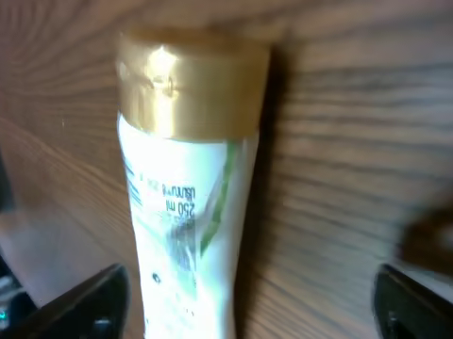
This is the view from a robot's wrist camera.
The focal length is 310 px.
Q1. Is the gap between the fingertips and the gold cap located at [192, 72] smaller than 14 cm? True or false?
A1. True.

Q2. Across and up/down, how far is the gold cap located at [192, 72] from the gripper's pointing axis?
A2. Left: 1.5 cm, then up: 6.1 cm.

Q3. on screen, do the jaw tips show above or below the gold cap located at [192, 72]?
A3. Below.

